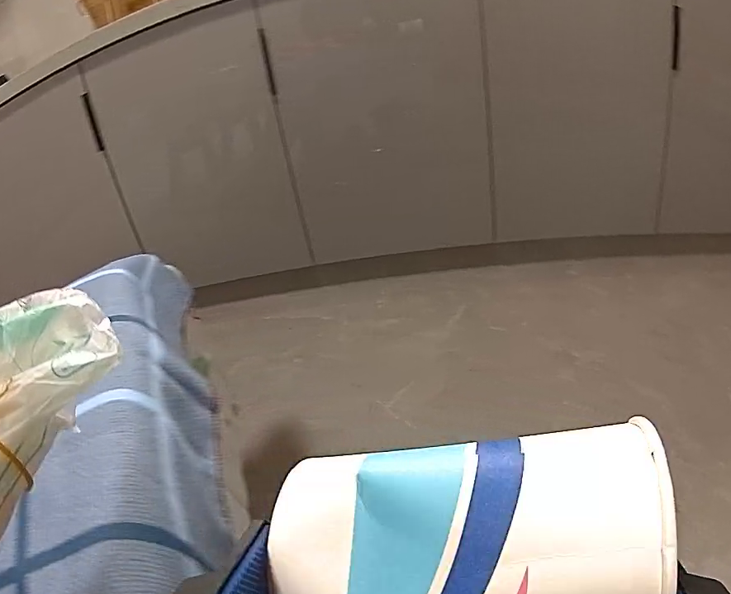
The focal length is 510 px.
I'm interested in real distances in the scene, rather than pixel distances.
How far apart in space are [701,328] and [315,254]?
0.892m

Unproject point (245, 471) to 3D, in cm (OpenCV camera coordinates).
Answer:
(-22.2, 30.2, 86.2)

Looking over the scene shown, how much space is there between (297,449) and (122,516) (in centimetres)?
68.9

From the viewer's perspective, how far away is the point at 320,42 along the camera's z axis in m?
0.931

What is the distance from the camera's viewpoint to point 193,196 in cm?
113.0

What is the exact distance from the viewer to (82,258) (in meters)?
1.225

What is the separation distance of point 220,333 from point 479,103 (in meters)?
0.792

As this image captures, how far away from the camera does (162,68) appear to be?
957 millimetres

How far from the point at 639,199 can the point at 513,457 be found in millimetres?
1167

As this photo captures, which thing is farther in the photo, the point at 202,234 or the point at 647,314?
the point at 202,234

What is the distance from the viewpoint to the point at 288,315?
1.221 metres

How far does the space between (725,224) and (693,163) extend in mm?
210

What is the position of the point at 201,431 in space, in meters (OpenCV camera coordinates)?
(-0.121, 0.092, 0.348)

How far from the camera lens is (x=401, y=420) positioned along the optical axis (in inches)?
34.80

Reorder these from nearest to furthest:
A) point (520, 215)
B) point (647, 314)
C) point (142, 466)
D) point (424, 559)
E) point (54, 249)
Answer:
1. point (424, 559)
2. point (142, 466)
3. point (647, 314)
4. point (520, 215)
5. point (54, 249)

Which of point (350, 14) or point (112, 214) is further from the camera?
point (112, 214)

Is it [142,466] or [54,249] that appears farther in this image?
[54,249]

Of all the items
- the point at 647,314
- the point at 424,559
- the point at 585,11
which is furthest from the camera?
the point at 647,314

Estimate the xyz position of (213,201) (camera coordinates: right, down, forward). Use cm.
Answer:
(-35.3, -22.9, 113.7)

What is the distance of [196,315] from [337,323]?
421mm

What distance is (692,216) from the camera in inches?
41.87

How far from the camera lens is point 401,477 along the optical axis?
10.2 centimetres

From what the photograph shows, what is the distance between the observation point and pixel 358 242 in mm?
1188
